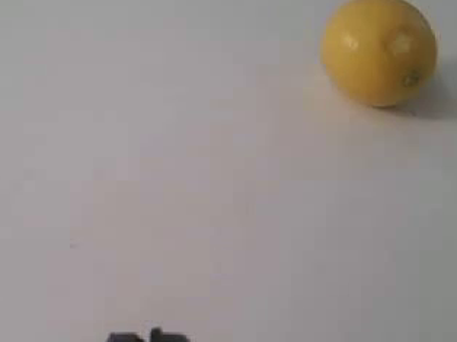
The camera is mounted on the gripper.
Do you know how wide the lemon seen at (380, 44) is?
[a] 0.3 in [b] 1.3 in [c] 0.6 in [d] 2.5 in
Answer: d
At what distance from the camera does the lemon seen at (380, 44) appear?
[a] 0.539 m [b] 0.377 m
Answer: b
